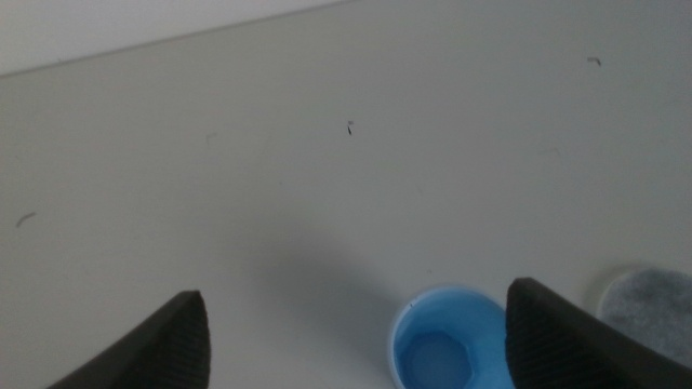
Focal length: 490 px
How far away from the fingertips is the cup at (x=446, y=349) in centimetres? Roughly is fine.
Approximately 21 centimeters.
